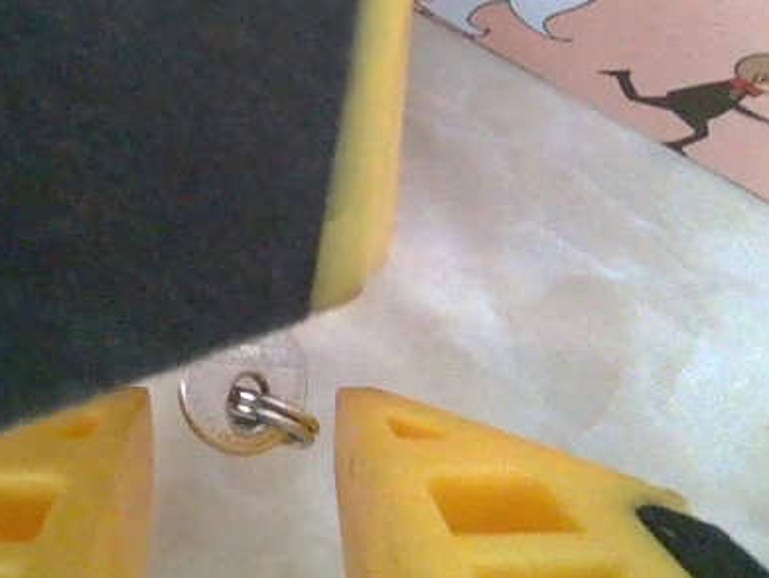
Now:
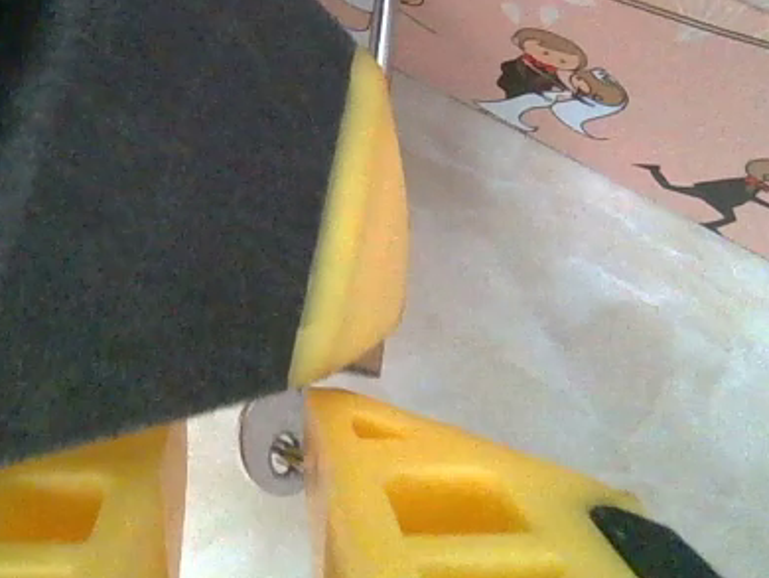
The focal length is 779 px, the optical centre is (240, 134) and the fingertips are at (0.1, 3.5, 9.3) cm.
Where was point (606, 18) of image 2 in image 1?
out of view
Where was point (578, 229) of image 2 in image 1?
[531, 165]
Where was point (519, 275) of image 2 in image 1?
[462, 220]
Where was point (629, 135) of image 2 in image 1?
[601, 31]
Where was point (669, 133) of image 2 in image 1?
[650, 25]
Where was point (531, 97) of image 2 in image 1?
out of view
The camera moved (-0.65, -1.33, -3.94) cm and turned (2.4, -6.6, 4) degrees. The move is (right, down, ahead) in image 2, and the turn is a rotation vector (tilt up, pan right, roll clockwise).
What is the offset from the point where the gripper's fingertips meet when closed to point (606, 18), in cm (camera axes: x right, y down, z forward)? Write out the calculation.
In image 1: out of view, so can't triangulate
Estimated depth ≈ 13.0 cm
Right of the camera = (x - centre x) * depth / focal length = (606 - 240) * 13.0 / 779 = 6.1 cm
Down from the camera = (y - centre y) * depth / focal length = (18 - 134) * 13.0 / 779 = -1.9 cm
From the fingertips = (right, down, depth) - fingertips = (6.1, -1.9, 13.0) - (0.1, 3.5, 9.3) = (6.0, -5.4, 3.7) cm
Between the fingers? no
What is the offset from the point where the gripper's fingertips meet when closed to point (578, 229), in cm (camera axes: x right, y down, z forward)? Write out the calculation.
In image 1: (531, 165)
Lens distortion: small
Without the rotation = (531, 165) rotated by (-2.4, 6.6, -4) degrees = (642, 175)
Shift in x = 642 - 578 = 64 px
Pixels from centre = 642 - 240 = 402 px
Depth = (focal length * move right - pixels from centre * move ahead) / shift = (779 * (-0.65) - 402 * (-3.94)) / 64 = (-506.35 - (-1583.88)) / 64 = 1077.53 / 64 = 16.8 cm
Right of the camera = (x - centre x) * depth / focal length = (578 - 240) * 16.8 / 779 = 7.3 cm
Down from the camera = (y - centre y) * depth / focal length = (229 - 134) * 16.8 / 779 = 2.0 cm
From the fingertips = (right, down, depth) - fingertips = (7.3, 2.0, 16.8) - (0.1, 3.5, 9.3) = (7.2, -1.5, 7.5) cm
Between the fingers? no
